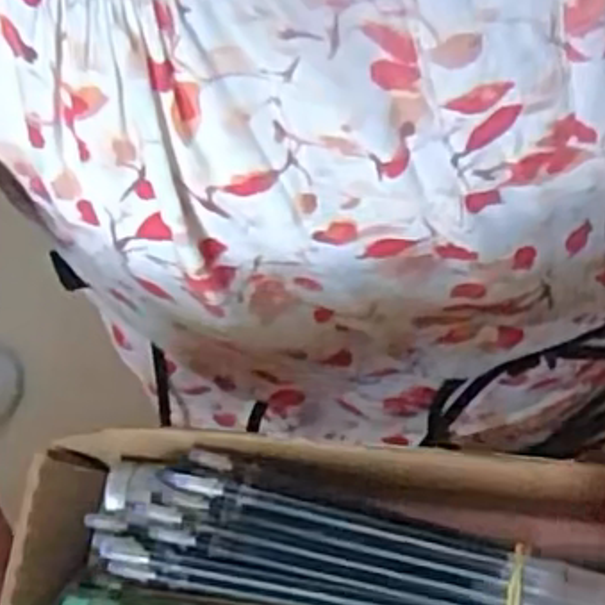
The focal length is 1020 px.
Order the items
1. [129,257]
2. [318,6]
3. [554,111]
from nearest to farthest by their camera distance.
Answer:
[318,6] < [554,111] < [129,257]

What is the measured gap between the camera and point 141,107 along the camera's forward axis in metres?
0.237

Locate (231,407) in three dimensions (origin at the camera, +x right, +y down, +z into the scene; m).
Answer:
(-0.032, 0.048, 0.463)

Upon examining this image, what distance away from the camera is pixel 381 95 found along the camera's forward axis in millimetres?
240

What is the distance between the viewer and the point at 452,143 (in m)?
0.250

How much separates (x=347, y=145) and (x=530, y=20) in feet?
0.169

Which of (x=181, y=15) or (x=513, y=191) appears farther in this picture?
(x=513, y=191)

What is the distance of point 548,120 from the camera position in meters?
0.252

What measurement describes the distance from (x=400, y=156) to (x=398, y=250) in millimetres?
37

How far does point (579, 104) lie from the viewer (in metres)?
0.252

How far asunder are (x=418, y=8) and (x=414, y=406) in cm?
22.9

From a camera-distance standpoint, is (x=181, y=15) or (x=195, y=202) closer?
(x=181, y=15)

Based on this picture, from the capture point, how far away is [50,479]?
0.262 metres

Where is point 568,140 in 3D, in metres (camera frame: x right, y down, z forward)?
(0.068, -0.041, 0.261)

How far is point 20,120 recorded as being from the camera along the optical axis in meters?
0.257

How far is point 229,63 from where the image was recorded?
0.232m

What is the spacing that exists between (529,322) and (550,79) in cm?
11.2

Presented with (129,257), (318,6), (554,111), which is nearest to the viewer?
(318,6)

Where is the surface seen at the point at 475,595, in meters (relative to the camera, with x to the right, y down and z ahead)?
(0.040, 0.068, 0.234)

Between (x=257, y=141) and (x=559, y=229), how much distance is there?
0.322 feet

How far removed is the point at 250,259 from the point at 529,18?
0.098 m

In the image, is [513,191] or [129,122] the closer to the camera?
[129,122]

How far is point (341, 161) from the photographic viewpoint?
253mm
